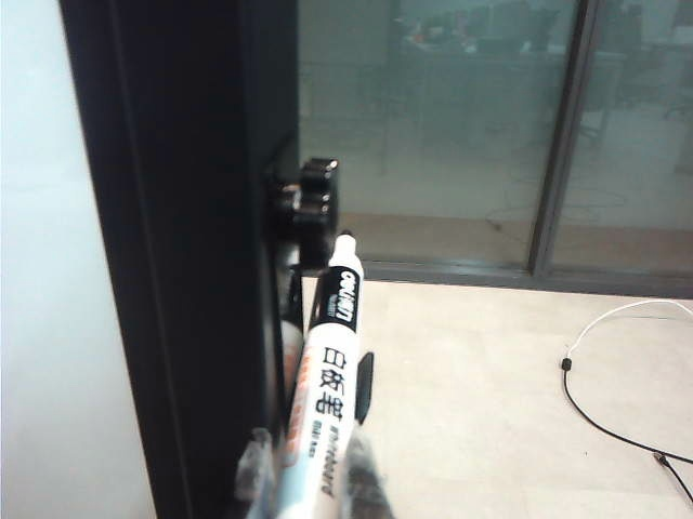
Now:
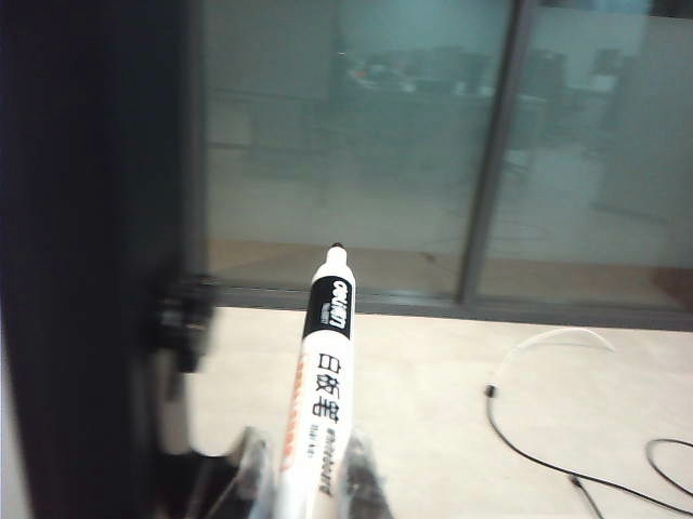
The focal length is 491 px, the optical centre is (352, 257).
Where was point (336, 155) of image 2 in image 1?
[396, 125]
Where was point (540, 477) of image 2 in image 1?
[623, 452]
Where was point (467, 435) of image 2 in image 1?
[541, 409]
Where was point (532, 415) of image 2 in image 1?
[612, 390]
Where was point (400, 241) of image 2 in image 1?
[464, 212]
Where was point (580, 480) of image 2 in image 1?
[667, 459]
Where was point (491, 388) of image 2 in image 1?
[566, 361]
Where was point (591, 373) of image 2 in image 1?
[677, 346]
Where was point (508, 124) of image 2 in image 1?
[581, 81]
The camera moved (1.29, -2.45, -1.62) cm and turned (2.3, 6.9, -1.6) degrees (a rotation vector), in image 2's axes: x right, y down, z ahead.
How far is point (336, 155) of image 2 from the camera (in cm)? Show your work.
In image 1: (396, 125)
Lens distortion: small
Corrected for the turn = (396, 125) rotated by (-2.3, -6.9, 1.6) degrees = (340, 147)
Shift in y = 147 - 155 = -8 px, too small to triangulate
Estimated depth ≈ 172.1 cm
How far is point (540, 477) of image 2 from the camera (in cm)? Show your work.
In image 1: (623, 452)
Lens distortion: small
Corrected for the turn = (623, 452) rotated by (-2.3, -6.9, 1.6) degrees = (549, 470)
Shift in x = 549 - 540 = 9 px, too small to triangulate
Estimated depth ≈ 129.3 cm
